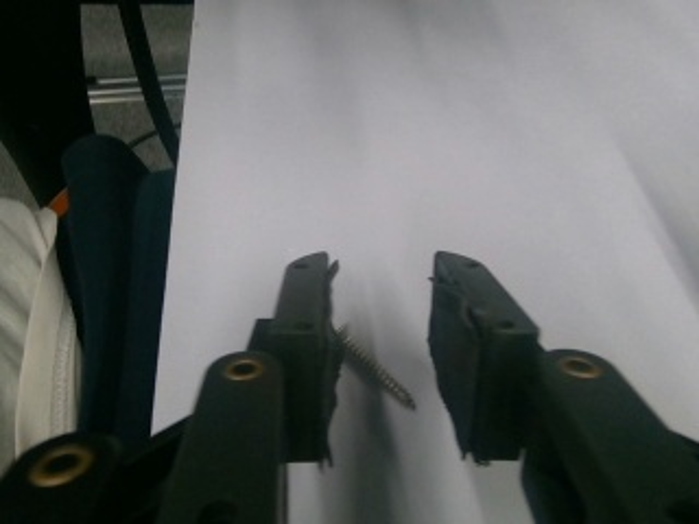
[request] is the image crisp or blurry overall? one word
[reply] Blurry
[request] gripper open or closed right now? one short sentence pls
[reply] The gripper is open.
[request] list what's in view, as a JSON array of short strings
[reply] ["gripper jaws", "screw", "white tabletop", "dark fabric", "light-coloured fabric", "black cable", "grey floor"]
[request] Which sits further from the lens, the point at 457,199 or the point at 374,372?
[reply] The point at 457,199.
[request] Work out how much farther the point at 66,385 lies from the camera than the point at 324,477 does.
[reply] About 58 millimetres.
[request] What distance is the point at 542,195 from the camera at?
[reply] About 141 millimetres.
